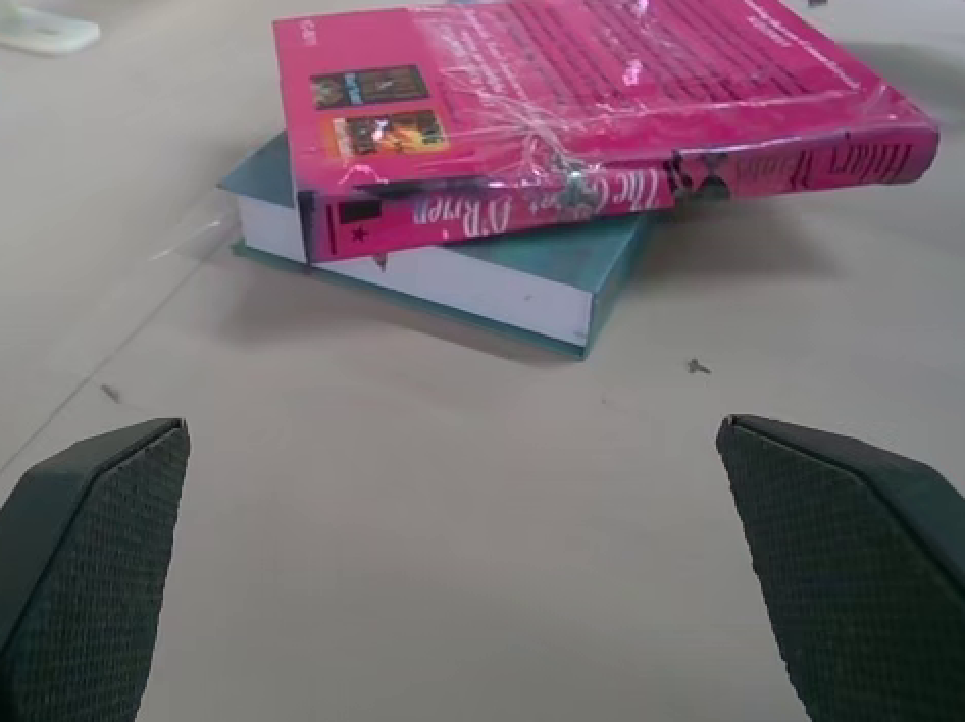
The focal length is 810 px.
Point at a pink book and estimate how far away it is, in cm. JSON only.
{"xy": [492, 117], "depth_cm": 29.6}
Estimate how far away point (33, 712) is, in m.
0.060
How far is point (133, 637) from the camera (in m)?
0.080
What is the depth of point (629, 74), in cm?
31.6
